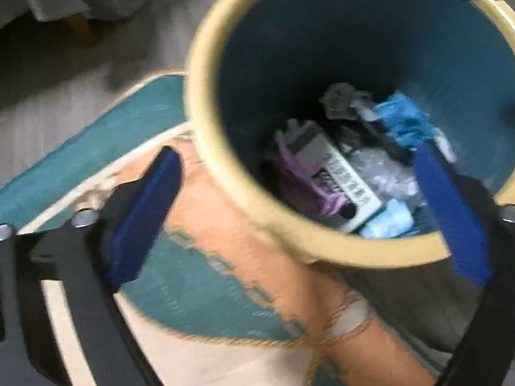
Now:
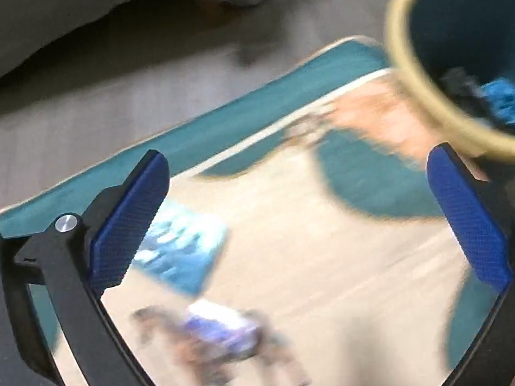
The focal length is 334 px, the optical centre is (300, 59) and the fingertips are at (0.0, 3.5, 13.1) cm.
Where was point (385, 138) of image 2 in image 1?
[184, 224]
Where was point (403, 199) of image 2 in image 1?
[205, 311]
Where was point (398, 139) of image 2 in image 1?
[200, 226]
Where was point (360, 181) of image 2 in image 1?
[151, 282]
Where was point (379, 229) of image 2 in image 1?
[178, 345]
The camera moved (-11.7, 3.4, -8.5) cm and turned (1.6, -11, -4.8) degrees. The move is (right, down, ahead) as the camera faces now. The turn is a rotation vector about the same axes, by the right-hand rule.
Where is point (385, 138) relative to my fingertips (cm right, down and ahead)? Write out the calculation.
Same point in image 1: (184, 224)
Lens distortion: too large to triangulate
Estimated depth ~ 26.8 cm
Right of the camera ~ 7.1 cm
Down from the camera ~ 6.6 cm
Offset = (right, down, depth) - fingertips = (7.1, 6.6, 26.8) - (0.0, 3.5, 13.1) = (7.1, 3.1, 13.7) cm
Is that point where the fingertips would close? no
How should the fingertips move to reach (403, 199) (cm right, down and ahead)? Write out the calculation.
Same point in image 1: (205, 311)
Lens distortion: too large to triangulate
Estimated depth ~ 23.3 cm
Right of the camera ~ 7.9 cm
Down from the camera ~ 10.8 cm
Offset = (right, down, depth) - fingertips = (7.9, 10.8, 23.3) - (0.0, 3.5, 13.1) = (7.9, 7.3, 10.2) cm
Is that point where the fingertips would close? no
